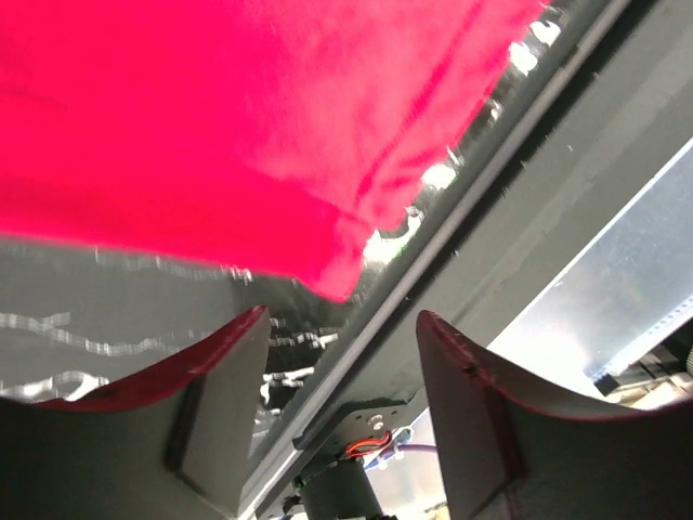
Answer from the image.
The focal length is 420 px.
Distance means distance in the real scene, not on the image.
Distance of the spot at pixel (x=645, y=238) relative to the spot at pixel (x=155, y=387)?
roughly 39.6 cm

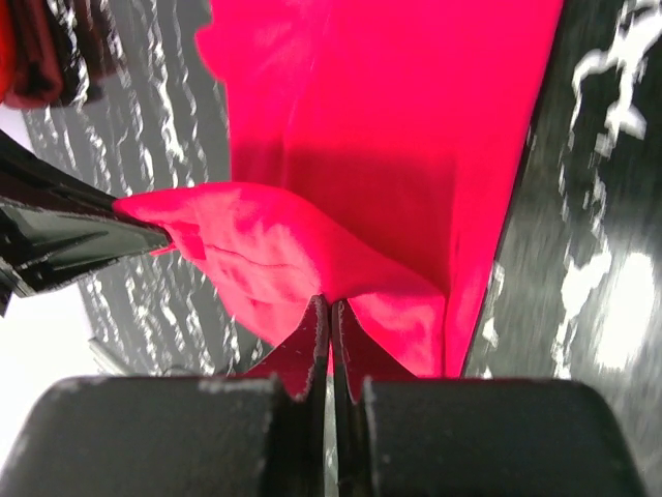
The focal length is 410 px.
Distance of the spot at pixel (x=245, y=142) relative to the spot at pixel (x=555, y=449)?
roughly 27.4 cm

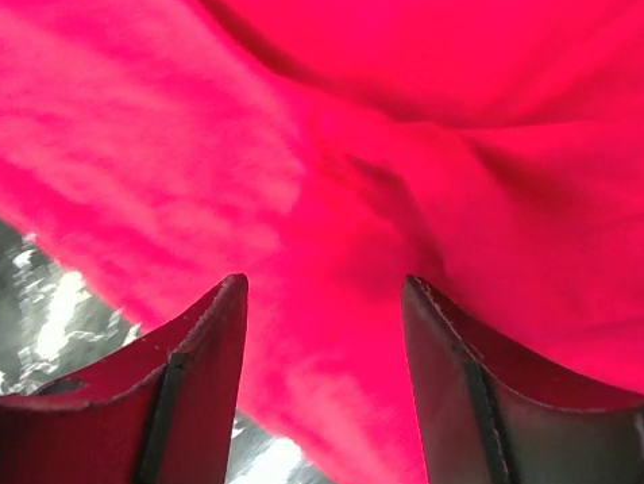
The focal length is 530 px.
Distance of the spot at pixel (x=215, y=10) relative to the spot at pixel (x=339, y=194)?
roughly 7.0 cm

